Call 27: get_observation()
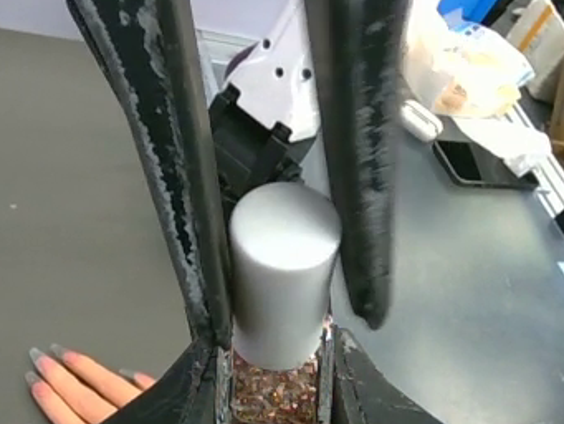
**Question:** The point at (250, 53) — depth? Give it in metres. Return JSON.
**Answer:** {"result_m": 0.465}

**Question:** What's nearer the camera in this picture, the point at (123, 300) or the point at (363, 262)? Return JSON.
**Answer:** {"result": "point at (363, 262)"}

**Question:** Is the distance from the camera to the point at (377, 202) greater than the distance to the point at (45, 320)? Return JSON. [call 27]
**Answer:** {"result": false}

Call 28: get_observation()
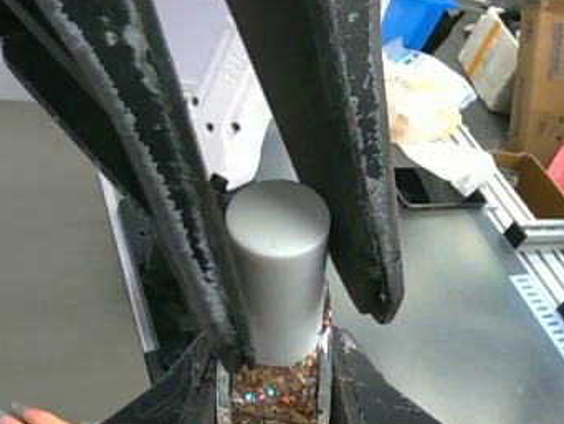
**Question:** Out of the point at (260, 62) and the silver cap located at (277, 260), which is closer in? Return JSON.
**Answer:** {"result": "silver cap located at (277, 260)"}

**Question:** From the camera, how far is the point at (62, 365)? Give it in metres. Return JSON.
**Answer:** {"result_m": 0.501}

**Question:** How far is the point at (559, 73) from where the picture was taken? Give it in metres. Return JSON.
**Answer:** {"result_m": 2.880}

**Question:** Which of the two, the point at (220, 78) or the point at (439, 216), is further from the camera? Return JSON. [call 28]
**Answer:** {"result": "point at (439, 216)"}

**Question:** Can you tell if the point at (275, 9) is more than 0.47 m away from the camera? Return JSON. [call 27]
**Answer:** {"result": true}

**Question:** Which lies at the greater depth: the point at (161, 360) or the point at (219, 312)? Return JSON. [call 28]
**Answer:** {"result": "point at (161, 360)"}

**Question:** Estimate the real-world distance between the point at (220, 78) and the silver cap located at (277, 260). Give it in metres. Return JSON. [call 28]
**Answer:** {"result_m": 0.389}

